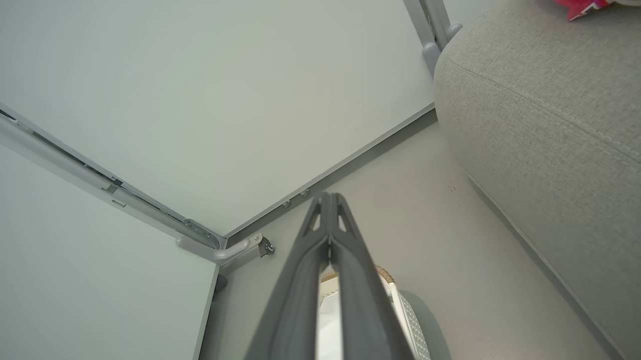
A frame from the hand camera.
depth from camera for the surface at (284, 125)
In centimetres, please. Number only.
72.2
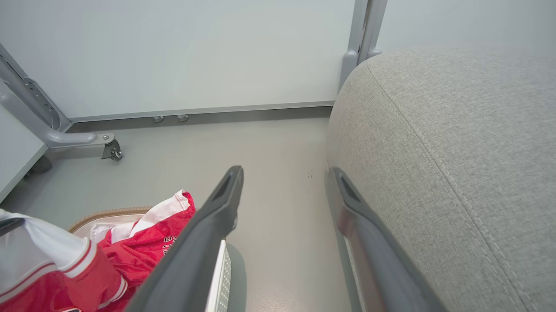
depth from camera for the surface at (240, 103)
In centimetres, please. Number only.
70.7
